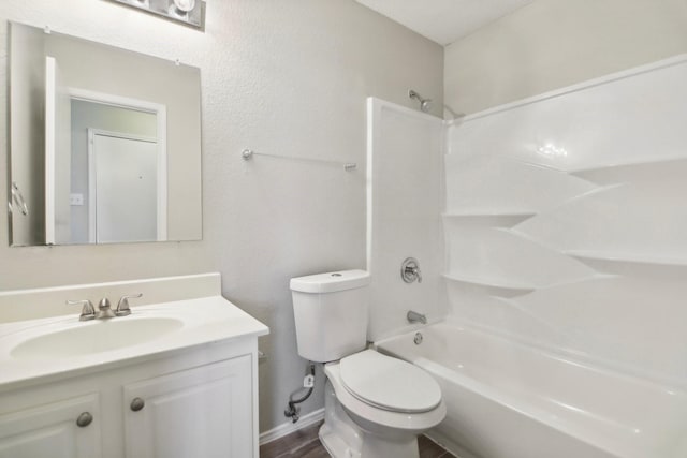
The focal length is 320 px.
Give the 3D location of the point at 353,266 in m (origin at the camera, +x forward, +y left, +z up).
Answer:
(1.97, -0.06, -0.23)

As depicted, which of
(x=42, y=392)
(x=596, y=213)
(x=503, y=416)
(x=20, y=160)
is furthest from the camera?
(x=596, y=213)

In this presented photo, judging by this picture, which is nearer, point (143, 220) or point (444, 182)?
point (143, 220)

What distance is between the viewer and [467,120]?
7.50 feet

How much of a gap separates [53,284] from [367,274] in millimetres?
1320

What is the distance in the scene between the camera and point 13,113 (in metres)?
1.10

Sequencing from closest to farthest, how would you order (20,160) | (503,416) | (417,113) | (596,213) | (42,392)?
(42,392) → (20,160) → (503,416) → (596,213) → (417,113)

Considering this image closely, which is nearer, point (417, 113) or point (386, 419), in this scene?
point (386, 419)

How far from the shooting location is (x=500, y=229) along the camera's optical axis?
212 centimetres

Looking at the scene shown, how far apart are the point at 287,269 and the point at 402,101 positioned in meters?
1.37

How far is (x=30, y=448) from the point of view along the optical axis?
0.77m

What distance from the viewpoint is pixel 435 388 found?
1348 millimetres

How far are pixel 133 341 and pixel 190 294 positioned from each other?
285 mm

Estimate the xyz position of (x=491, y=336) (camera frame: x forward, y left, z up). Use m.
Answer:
(2.09, -0.97, -0.70)

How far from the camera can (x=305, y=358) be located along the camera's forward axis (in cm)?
168

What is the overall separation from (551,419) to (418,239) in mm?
1245

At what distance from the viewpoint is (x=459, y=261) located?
7.66ft

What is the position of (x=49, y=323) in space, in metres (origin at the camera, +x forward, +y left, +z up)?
(1.08, 0.99, -0.32)

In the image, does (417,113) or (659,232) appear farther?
(417,113)

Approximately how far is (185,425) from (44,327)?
577 millimetres

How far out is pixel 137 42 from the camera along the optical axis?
4.24 feet

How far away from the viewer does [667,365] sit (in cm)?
149

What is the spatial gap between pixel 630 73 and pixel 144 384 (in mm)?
2427
